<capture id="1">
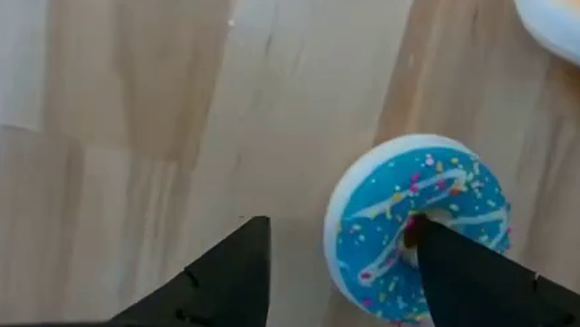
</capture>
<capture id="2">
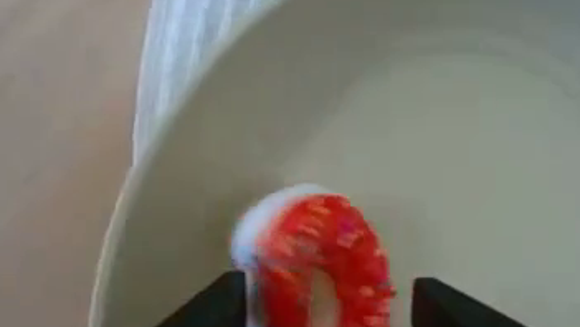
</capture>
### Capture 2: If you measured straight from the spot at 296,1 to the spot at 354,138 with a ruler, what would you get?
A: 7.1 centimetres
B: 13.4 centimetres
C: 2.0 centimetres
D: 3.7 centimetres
D

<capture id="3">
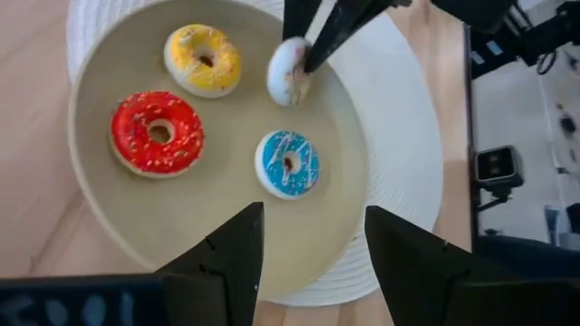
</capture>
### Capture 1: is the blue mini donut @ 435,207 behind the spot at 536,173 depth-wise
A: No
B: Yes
A

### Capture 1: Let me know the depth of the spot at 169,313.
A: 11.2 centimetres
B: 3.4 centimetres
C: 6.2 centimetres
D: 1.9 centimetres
C

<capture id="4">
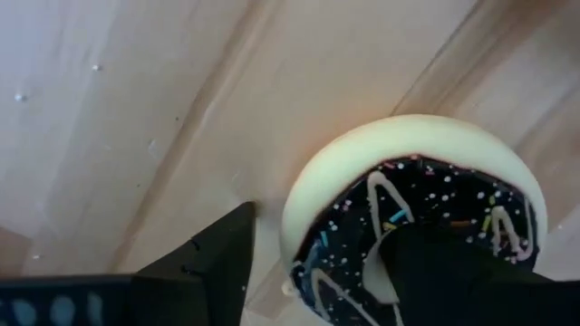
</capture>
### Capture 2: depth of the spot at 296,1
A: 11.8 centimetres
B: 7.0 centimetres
A

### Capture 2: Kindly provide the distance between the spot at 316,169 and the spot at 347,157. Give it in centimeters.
0.9 centimetres

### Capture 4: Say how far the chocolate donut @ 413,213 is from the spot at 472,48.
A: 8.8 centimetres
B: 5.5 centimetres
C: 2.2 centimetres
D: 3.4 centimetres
B

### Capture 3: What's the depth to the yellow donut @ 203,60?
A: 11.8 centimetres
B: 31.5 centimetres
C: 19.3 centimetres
C

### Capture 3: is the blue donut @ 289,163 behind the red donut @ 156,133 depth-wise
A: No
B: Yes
B

